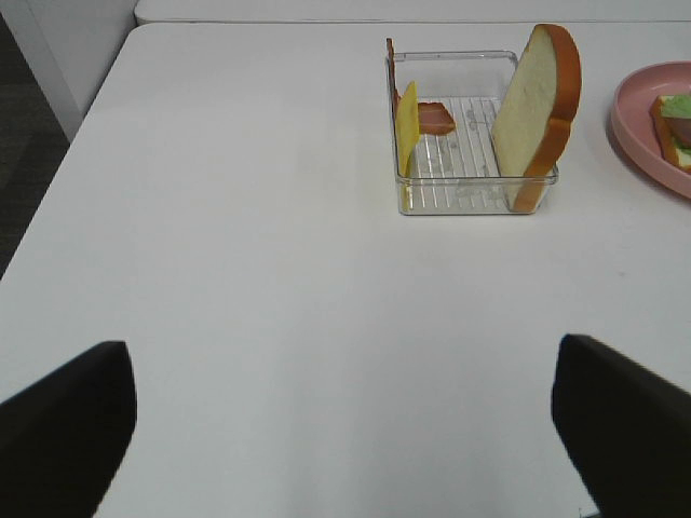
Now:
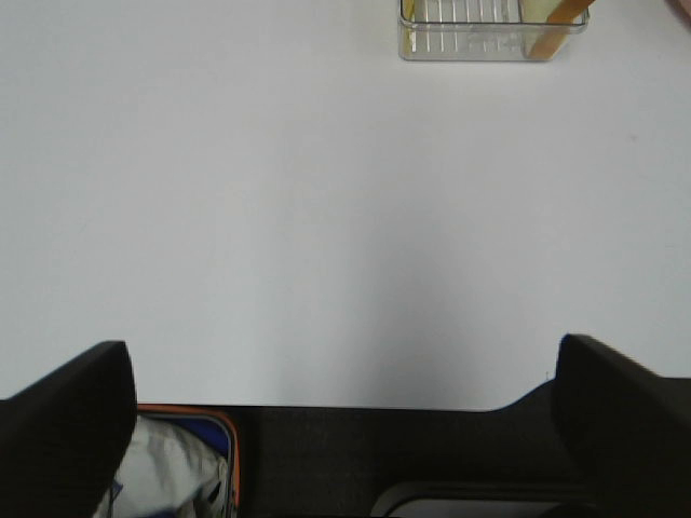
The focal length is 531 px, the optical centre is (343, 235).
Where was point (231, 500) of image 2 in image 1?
out of view
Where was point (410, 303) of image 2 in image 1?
[424, 429]
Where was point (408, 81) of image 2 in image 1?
[408, 231]
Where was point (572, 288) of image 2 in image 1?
hidden
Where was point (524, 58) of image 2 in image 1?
[509, 212]
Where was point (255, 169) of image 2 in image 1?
[269, 304]
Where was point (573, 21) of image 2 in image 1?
[546, 174]
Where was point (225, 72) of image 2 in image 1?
[247, 227]
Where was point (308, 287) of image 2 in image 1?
[317, 413]
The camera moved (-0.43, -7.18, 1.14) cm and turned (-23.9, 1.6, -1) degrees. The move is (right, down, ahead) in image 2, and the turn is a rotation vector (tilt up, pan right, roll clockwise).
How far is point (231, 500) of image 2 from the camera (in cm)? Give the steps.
In image 1: out of view, so can't triangulate
Depth ≈ 60.8 cm
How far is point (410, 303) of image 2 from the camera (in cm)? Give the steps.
In image 1: (424, 429)
Lens distortion: small
Corrected for the turn = (424, 429) rotated by (23.9, -1.6, 1) degrees = (403, 200)
Parallax in y = 200 - 303 = -103 px
Pixels from centre = 200 - 235 = -35 px
Depth = (focal length * move down - pixels from centre * move ahead) / parallax = (531 * (-7.18) - (-35) * 1.14) / (-103) = (-3812.58 - (-39.9)) / (-103) = -3772.68 / (-103) = 36.6 cm
